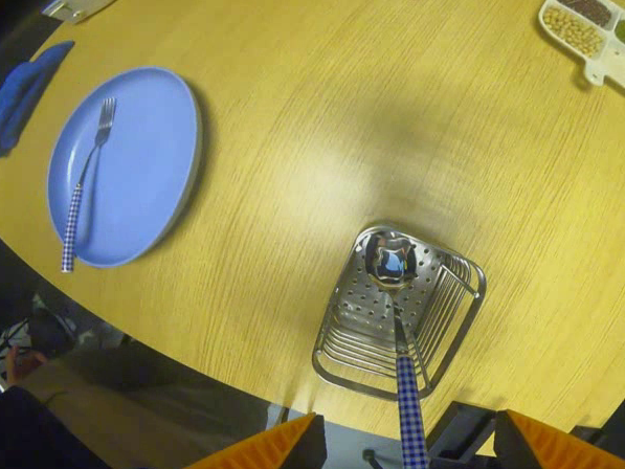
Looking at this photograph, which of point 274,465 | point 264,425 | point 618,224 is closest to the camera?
point 274,465

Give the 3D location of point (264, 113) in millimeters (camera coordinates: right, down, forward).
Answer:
(-48, -121, 284)

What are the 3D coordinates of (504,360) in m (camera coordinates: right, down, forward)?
(0.166, 0.127, 0.249)

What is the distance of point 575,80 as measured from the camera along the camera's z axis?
22.7 centimetres

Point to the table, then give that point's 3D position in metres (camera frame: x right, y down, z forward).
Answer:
[418, 138], at (0.080, -0.092, 0.262)

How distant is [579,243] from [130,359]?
566 mm

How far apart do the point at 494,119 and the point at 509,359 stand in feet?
0.810

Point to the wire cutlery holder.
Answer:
[461, 312]

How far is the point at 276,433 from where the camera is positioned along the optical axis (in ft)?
0.382

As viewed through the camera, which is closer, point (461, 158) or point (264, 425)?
point (461, 158)

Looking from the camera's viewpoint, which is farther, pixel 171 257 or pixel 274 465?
pixel 171 257

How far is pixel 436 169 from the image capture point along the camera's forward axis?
26.0 centimetres

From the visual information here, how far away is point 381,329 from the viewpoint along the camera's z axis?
264 mm

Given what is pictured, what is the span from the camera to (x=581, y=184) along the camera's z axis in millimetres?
232

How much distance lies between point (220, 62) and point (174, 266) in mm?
223

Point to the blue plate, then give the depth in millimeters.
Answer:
(150,160), 298 millimeters

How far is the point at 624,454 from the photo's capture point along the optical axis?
22.4cm

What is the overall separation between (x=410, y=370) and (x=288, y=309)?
13.4 centimetres

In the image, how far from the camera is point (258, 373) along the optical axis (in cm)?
29.3

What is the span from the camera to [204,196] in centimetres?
29.6
